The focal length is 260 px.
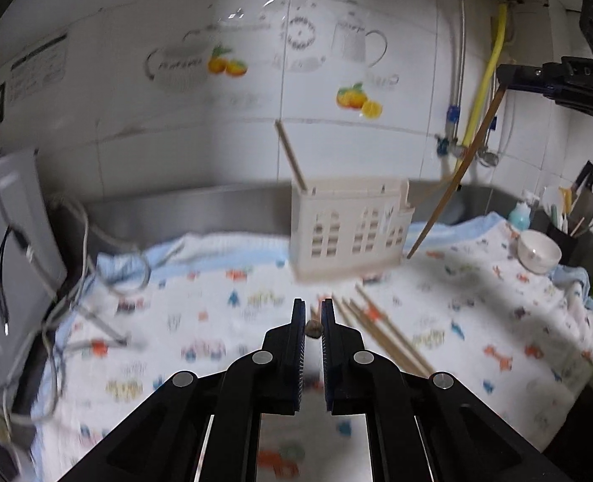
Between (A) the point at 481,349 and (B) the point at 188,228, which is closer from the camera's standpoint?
(A) the point at 481,349

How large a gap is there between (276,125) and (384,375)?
41.6 cm

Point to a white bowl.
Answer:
(539, 251)

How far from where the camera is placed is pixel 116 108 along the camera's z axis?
0.308m

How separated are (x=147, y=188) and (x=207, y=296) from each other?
0.220 m

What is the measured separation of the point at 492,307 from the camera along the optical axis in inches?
12.73

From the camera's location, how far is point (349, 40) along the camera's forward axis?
0.354 m

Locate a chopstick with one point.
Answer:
(457, 176)

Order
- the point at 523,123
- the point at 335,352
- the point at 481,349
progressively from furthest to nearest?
the point at 523,123 > the point at 481,349 > the point at 335,352

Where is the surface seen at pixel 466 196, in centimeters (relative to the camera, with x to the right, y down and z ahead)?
(45.5, -12.1, 58.2)

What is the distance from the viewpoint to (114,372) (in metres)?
0.215

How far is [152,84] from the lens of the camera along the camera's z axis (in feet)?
1.017

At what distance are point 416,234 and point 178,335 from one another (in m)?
0.504

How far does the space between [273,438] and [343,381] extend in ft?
0.580

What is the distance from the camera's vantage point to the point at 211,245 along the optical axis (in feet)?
1.374

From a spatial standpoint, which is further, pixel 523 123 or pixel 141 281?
pixel 523 123

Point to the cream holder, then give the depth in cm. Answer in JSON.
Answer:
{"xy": [350, 230], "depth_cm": 35.4}

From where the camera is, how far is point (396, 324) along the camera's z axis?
30.8 centimetres

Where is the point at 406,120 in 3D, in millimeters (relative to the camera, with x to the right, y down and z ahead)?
(225, -251, 461)

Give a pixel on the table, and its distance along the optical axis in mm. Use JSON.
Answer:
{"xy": [211, 348], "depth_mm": 270}

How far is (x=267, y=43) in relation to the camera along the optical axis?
32.9cm
